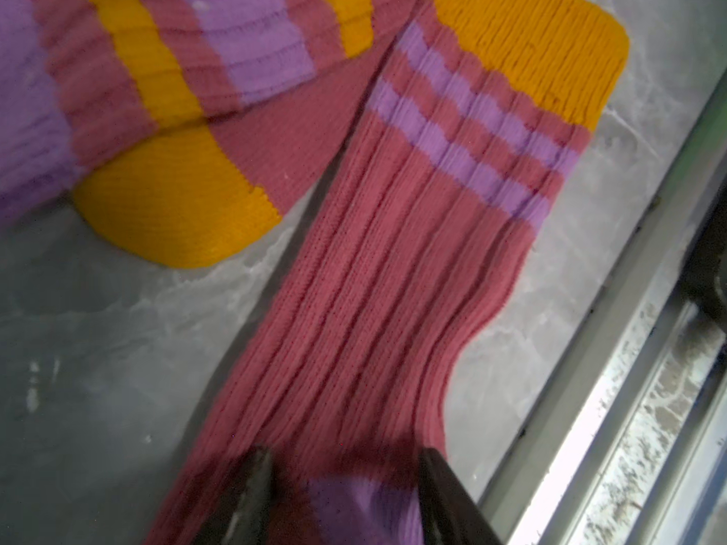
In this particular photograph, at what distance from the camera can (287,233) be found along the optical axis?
0.10 meters

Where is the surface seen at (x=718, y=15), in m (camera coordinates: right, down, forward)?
(0.146, -0.099, 0.147)

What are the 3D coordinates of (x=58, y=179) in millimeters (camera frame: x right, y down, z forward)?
(-67, -19, 73)

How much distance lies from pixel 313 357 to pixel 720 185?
167mm

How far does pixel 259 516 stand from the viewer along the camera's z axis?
0.08m

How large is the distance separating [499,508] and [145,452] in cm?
10.9

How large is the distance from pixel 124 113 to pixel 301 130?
42 mm

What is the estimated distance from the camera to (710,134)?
0.465 ft

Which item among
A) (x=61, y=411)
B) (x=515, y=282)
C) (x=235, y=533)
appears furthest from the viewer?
(x=515, y=282)

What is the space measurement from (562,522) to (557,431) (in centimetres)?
2.8

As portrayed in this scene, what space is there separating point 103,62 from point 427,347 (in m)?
0.10

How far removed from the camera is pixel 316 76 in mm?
95

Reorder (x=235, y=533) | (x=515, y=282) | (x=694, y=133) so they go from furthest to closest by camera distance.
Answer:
(x=694, y=133), (x=515, y=282), (x=235, y=533)

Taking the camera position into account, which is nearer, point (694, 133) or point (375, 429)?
point (375, 429)

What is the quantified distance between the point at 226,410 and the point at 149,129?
0.223 ft

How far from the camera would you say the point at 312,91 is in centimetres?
9.8

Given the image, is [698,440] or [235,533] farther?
[698,440]

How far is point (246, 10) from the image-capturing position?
8.3cm

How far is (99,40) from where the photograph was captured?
72 millimetres

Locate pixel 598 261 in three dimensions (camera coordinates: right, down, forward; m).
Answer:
(0.085, -0.004, 0.128)

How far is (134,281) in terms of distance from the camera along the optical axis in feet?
0.30

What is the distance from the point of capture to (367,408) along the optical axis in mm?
99

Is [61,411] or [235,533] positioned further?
[61,411]
